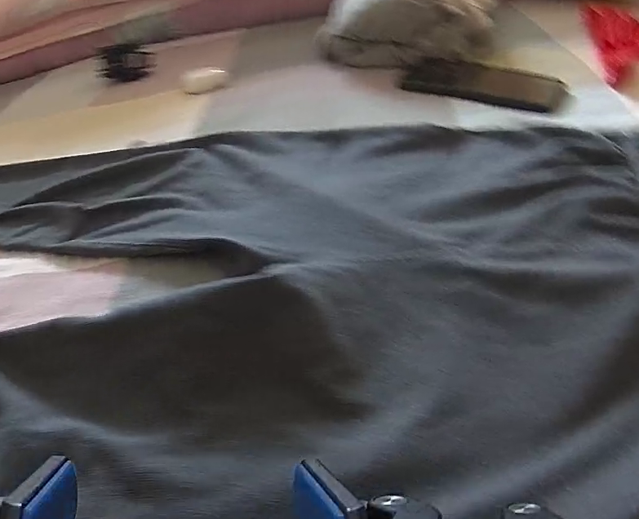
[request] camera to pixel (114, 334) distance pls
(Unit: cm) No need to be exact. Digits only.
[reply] 31
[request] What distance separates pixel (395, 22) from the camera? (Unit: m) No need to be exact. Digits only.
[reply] 0.62
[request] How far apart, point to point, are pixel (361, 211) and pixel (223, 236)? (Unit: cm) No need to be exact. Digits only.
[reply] 9
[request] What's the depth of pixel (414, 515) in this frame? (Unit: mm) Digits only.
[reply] 90
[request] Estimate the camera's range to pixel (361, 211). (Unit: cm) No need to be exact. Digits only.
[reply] 38
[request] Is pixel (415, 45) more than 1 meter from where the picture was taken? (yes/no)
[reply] No
